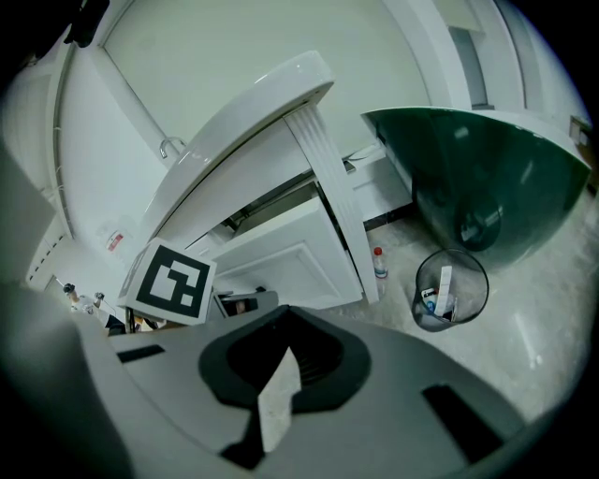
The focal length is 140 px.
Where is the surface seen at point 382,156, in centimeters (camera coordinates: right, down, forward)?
(41.2, -39.3, 55.6)

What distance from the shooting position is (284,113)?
6.02 inches

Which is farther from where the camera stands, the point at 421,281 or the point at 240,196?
the point at 421,281

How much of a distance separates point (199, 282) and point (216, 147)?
0.553 feet

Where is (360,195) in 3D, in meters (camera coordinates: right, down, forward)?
(0.340, -0.231, 0.686)

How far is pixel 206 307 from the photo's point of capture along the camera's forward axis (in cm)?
10.1

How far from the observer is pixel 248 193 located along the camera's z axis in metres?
0.236

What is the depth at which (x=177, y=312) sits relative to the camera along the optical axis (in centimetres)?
8.2

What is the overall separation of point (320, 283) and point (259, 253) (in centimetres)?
10.6

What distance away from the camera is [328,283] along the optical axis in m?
0.214

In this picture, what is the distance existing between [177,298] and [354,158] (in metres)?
0.840

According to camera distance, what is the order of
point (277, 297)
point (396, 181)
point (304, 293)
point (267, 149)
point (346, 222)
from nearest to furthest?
point (267, 149) < point (277, 297) < point (304, 293) < point (346, 222) < point (396, 181)

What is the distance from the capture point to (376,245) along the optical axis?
0.746 m

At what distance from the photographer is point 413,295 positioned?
497mm

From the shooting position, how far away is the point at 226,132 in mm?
143

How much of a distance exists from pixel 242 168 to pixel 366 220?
769 millimetres

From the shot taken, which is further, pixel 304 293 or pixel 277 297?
pixel 304 293

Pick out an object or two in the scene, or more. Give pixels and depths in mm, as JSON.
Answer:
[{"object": "small bottle", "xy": [379, 265], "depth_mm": 539}]
